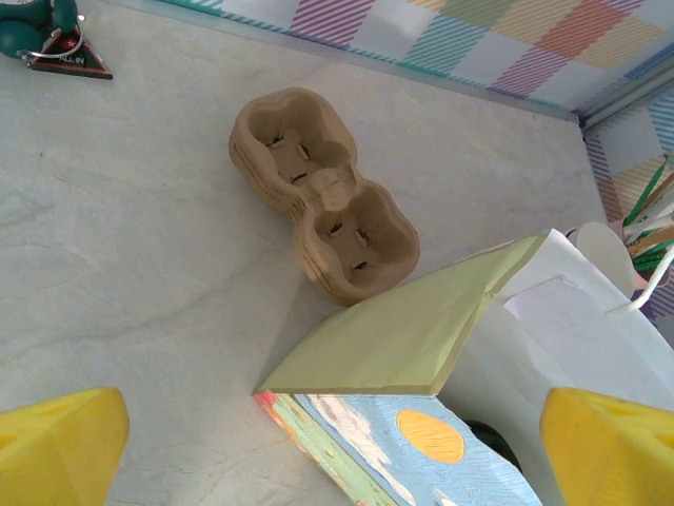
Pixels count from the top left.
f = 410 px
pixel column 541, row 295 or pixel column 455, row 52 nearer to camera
pixel column 541, row 295

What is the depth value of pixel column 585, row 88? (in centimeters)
71.4cm

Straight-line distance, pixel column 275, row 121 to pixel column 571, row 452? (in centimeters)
37.4cm

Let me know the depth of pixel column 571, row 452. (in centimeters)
8.3cm

